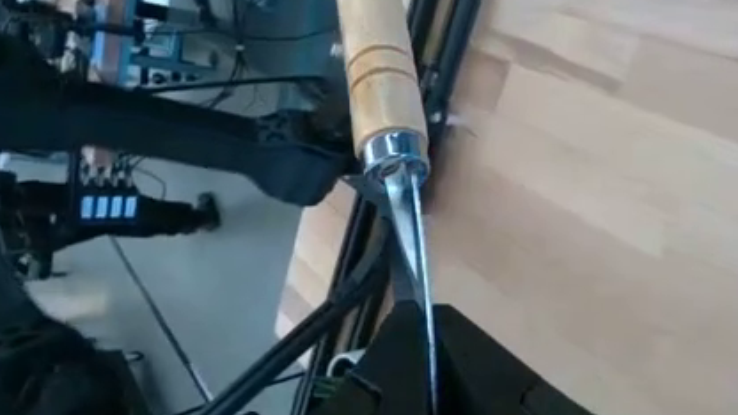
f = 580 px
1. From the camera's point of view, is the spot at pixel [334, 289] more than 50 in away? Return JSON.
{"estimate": false}
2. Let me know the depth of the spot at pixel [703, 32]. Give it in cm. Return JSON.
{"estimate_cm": 38.3}
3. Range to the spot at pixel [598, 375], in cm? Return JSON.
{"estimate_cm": 44.2}
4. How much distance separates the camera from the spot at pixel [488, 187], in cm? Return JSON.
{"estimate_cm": 52.8}
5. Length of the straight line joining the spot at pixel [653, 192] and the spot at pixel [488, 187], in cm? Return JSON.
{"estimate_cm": 15.2}
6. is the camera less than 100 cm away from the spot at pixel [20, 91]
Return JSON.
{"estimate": true}
